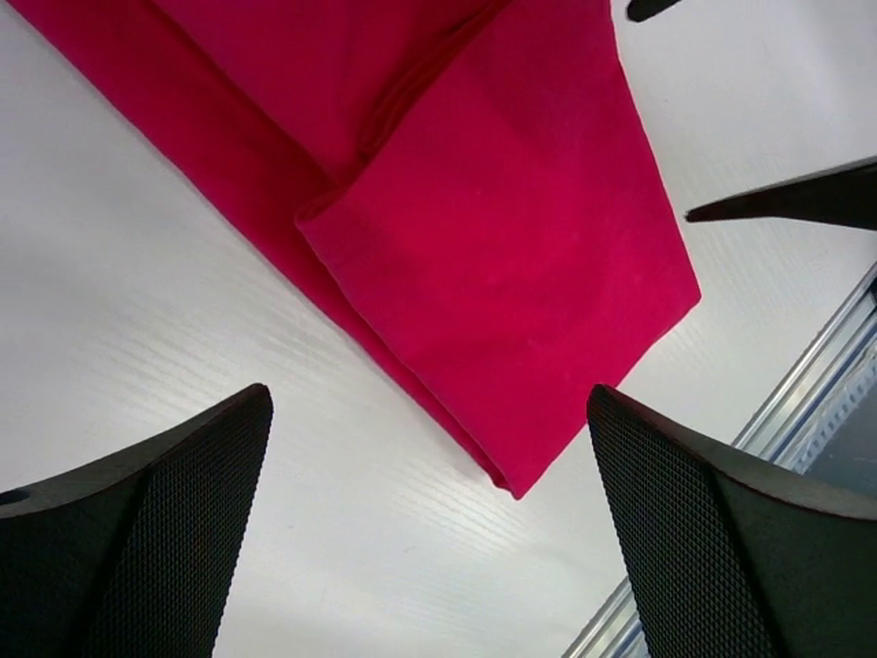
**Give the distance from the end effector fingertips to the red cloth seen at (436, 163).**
Approx. 100 mm.

